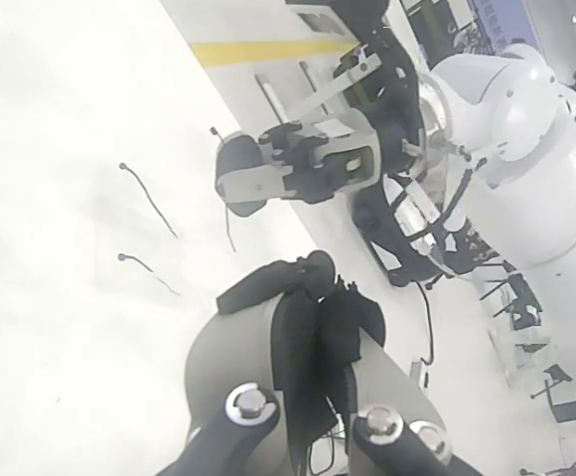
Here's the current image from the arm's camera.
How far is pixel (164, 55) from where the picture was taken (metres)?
approximately 0.598 metres
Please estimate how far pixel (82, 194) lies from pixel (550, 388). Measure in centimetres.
approximately 548.5 centimetres
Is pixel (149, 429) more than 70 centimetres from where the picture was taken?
no
